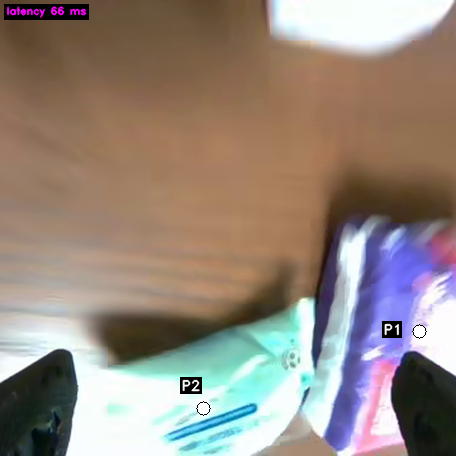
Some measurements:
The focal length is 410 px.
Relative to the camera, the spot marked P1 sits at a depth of 21.8 cm.
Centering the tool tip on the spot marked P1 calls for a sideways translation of 10.0 cm right.
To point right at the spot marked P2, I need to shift 1.3 cm left and 8.8 cm down.
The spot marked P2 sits 19.3 cm from the camera.
